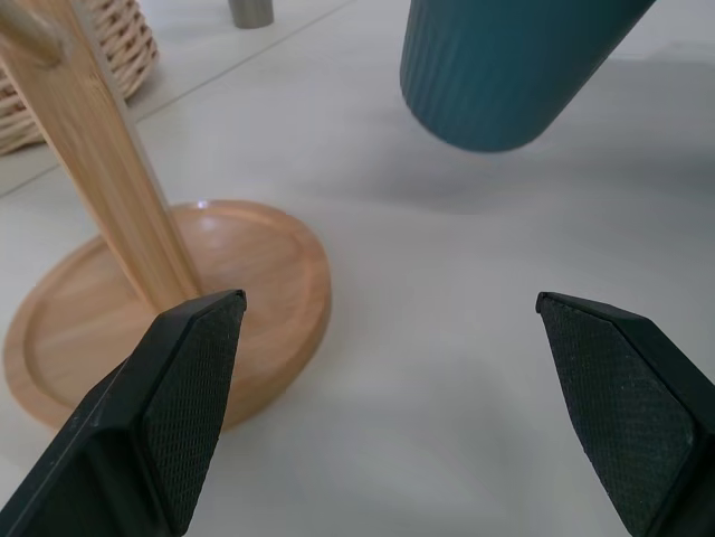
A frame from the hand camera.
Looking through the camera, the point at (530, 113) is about 16.3 centimeters away.
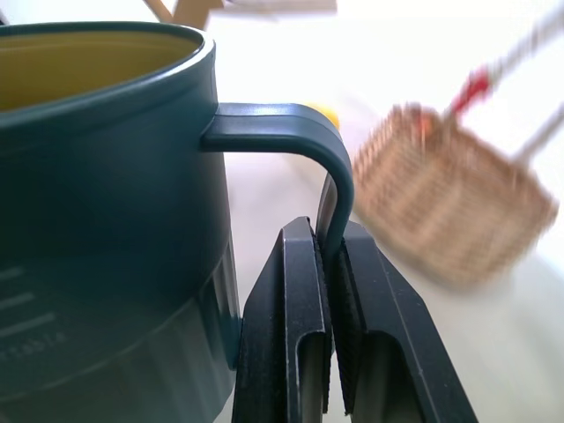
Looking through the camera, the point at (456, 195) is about 28.8 centimeters away.
